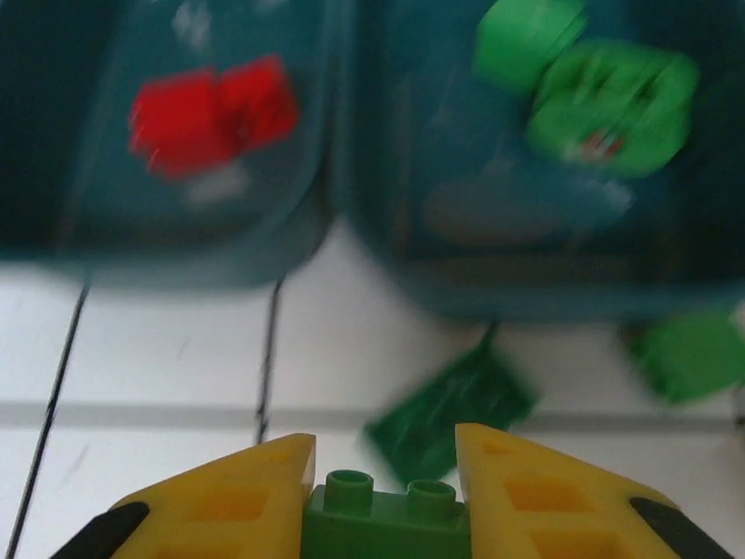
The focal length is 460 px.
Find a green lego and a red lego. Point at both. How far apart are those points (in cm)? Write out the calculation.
Green lego: at (480, 389), depth ≈ 17.5 cm
Red lego: at (194, 119), depth ≈ 22.0 cm
Gap across the image ≈ 17.4 cm
Depth gap = 22.0 - 17.5 = 4.5 cm
Straight-line distance = sqrt(gap across the image^2 + depth gap^2) = sqrt(17.4^2 + 4.5^2) = 18.0 cm
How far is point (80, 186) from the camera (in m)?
0.246
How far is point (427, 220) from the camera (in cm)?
22.4
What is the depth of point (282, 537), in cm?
5.7
